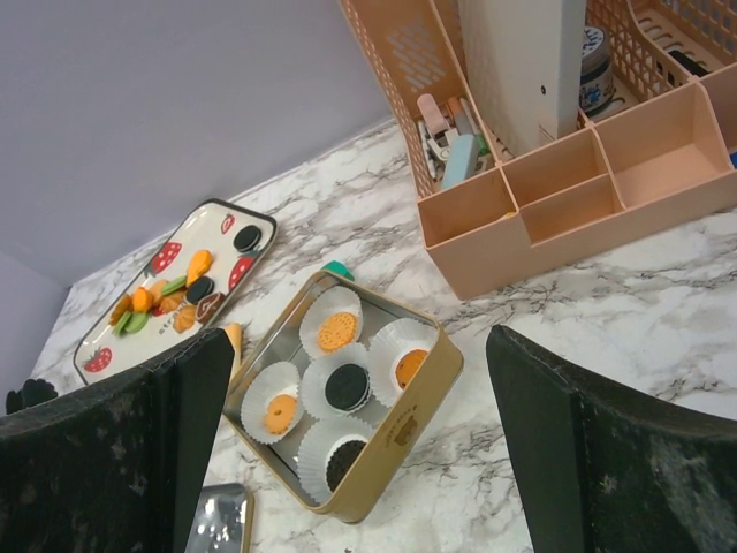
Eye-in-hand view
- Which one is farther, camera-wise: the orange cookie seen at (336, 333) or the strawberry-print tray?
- The strawberry-print tray.
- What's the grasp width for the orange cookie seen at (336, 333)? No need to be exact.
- ~5 cm.
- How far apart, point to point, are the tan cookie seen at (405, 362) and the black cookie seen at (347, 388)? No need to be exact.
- ~6 cm.
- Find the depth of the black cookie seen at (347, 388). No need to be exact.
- ~44 cm.
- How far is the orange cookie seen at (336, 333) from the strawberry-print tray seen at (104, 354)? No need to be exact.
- ~46 cm.
